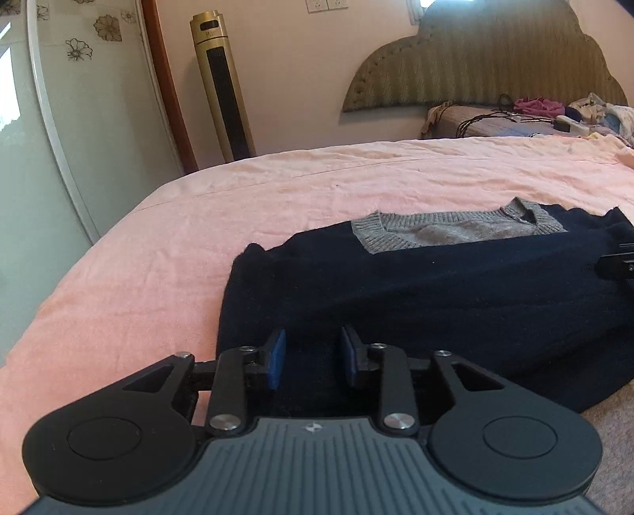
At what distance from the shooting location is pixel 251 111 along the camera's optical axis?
1140 mm

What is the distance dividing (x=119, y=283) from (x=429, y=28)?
4.627ft

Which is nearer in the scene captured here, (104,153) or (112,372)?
(112,372)

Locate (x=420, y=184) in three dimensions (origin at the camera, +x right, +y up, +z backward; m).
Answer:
(0.132, 0.098, -0.337)

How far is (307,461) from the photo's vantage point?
0.163ft

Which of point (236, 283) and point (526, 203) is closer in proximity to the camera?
point (236, 283)

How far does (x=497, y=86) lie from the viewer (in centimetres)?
101.0

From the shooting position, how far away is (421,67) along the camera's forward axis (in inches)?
39.63

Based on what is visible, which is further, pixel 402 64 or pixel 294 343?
pixel 402 64

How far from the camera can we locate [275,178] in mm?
435

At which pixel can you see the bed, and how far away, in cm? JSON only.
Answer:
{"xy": [159, 254], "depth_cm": 29.7}

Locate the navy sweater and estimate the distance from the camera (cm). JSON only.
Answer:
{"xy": [436, 301], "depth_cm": 15.1}

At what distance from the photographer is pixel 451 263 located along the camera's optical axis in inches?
7.09

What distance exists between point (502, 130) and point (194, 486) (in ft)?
3.242

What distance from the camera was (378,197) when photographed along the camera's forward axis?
0.320m

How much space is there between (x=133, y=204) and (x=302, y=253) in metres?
0.893

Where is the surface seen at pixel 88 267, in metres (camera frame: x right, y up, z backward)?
(-0.296, -0.004, -0.310)

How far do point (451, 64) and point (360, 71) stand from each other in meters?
0.425

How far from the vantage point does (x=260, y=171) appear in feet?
1.572
